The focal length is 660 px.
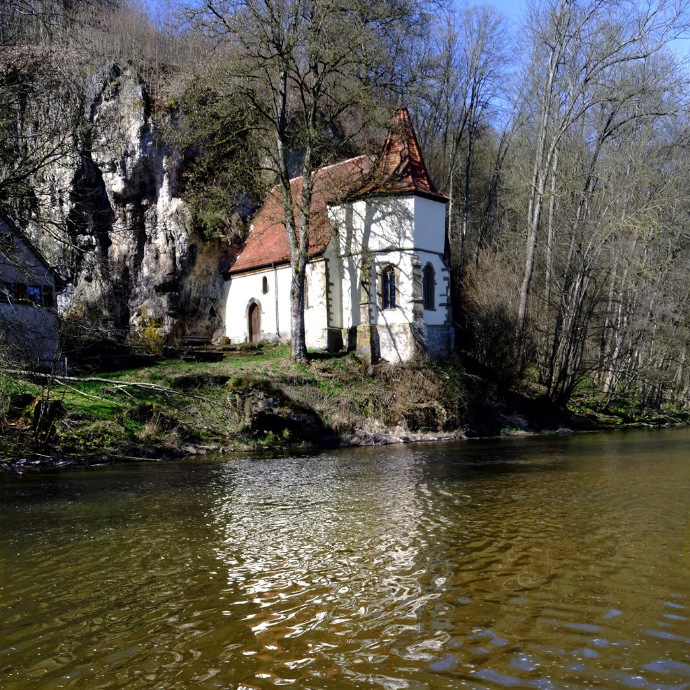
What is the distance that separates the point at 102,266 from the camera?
10766 mm

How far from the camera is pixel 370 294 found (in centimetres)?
2555

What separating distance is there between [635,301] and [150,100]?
24017mm

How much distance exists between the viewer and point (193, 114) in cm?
2447

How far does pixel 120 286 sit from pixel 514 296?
1818 centimetres

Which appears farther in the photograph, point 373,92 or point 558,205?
point 558,205

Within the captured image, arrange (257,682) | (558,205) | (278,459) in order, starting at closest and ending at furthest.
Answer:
(257,682), (278,459), (558,205)

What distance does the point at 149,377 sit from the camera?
19703 millimetres

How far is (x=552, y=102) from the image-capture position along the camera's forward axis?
2772 centimetres

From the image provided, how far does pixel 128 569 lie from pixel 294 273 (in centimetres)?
1832

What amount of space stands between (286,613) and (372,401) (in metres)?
16.6

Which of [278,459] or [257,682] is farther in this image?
[278,459]

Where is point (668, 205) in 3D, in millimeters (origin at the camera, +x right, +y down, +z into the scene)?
(11973, -5181, 24484)

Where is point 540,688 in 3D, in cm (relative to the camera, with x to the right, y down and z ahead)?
(106, 187, 360)

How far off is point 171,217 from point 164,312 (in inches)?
178

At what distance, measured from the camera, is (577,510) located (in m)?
8.44

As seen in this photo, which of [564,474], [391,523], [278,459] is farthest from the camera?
[278,459]

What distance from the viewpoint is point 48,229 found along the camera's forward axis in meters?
10.0

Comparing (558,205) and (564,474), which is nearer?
(564,474)

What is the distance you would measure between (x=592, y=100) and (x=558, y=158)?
122 inches

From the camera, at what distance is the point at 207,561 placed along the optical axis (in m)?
6.51

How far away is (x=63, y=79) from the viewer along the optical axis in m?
12.3

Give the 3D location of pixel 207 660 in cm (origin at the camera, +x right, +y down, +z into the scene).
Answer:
(-85, 196, 410)
